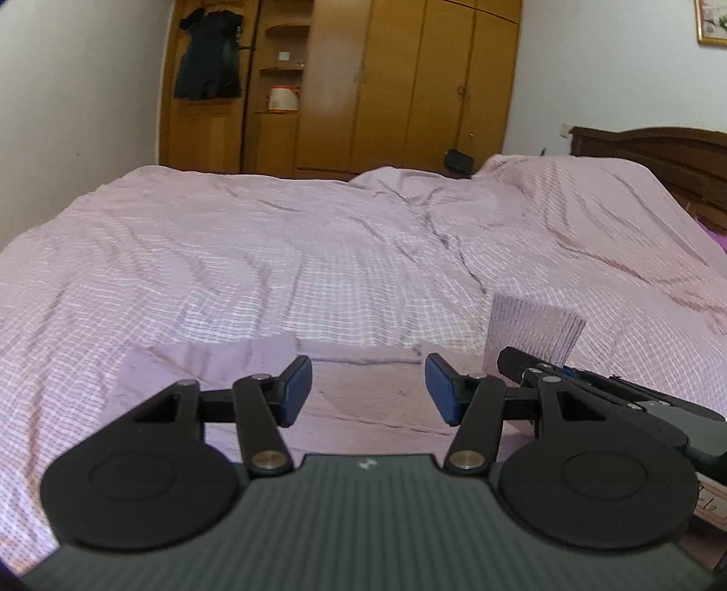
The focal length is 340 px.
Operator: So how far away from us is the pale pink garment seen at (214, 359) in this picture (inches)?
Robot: 13.1 in
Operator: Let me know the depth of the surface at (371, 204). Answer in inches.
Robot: 39.1 in
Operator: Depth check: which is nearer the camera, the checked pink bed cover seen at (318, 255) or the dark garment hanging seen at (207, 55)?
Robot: The checked pink bed cover
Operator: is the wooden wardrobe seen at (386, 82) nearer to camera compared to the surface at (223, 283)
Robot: No
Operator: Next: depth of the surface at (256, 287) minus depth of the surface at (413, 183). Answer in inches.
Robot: -28.5 in
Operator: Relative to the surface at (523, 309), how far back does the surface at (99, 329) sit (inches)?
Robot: 4.8 in
